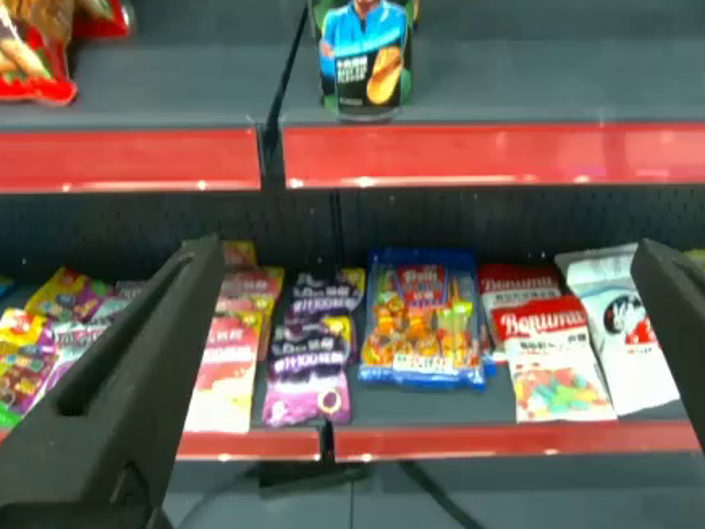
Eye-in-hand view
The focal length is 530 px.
Prompt: Where in the image do you see a green-black can, and how far from the camera (in centimetres)? If it isn't there, say absent.
Response: (366, 44), 33.4 cm

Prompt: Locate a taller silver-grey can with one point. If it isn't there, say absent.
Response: absent

